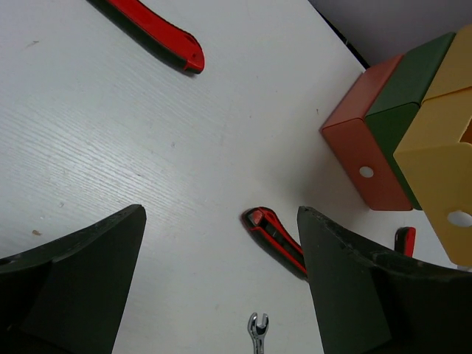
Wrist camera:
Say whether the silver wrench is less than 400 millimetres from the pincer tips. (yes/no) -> yes
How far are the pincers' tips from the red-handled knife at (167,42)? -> about 235 millimetres
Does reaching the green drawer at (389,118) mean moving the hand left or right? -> right
